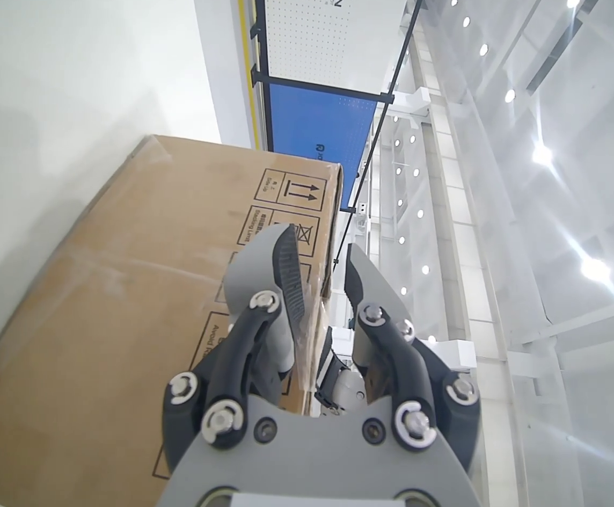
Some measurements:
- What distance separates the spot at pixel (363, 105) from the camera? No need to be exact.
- 2.1 m
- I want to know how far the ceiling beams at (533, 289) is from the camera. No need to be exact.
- 7.0 m
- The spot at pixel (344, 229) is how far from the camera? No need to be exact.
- 3.6 m
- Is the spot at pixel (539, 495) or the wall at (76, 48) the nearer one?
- the wall at (76, 48)
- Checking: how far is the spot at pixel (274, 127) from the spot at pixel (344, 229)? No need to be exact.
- 1.7 m
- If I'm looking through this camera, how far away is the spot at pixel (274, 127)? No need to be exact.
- 2.4 m
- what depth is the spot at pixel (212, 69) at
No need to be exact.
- 1.4 m
